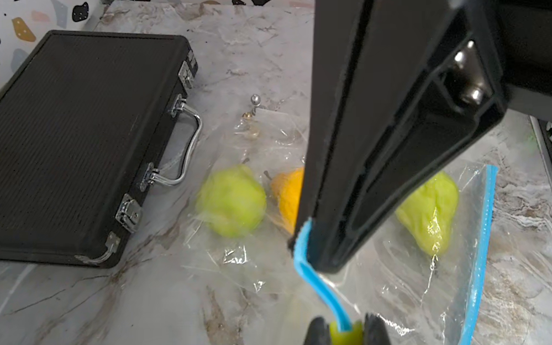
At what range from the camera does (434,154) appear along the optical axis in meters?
0.115

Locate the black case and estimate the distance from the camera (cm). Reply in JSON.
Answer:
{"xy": [54, 137], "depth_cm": 48.1}

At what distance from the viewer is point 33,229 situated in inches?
16.75

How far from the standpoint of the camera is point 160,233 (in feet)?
1.550

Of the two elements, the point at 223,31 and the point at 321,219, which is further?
the point at 223,31

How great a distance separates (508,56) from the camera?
9.7cm

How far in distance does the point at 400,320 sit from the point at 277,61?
1.275ft

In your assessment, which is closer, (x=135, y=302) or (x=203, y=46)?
(x=135, y=302)

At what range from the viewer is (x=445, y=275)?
0.389 m

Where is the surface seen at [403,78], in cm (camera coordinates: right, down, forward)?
(3.0, -2.1, 8.3)

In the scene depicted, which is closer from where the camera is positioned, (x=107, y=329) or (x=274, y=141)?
(x=107, y=329)

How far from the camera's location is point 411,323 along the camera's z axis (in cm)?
37.5

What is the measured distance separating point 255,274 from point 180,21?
1.461 feet

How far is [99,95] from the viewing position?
0.507 meters

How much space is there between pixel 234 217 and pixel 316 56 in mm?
314

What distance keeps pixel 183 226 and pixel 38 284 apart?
0.149m

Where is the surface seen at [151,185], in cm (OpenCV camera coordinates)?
(-14.5, 1.1, 50.1)

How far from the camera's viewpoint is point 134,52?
54.1 cm
